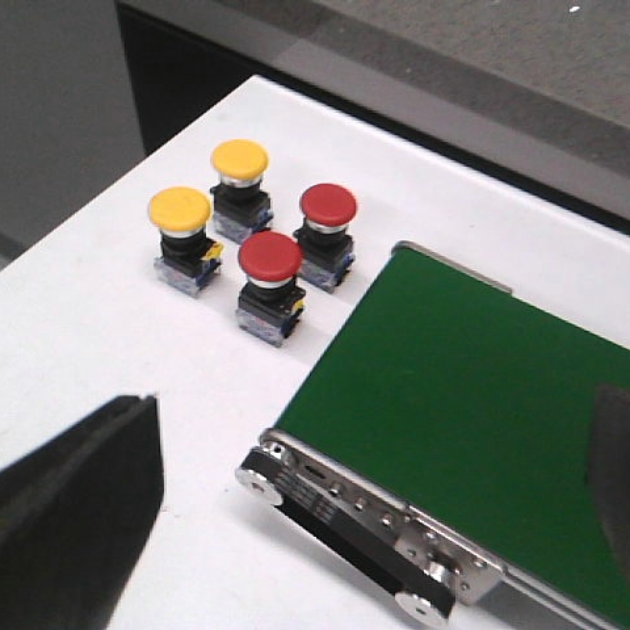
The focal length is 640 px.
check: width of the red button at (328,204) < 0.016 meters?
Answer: No
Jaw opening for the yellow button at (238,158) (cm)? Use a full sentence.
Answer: The yellow button at (238,158) measures 4 centimeters across.
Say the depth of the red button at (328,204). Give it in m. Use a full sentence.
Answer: The range from the camera to the red button at (328,204) is 0.42 meters.
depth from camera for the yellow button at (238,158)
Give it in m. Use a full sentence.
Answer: The yellow button at (238,158) is at a depth of 0.44 meters.
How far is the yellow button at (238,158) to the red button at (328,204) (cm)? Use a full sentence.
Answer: The direct distance between the yellow button at (238,158) and the red button at (328,204) works out to 7 centimeters.
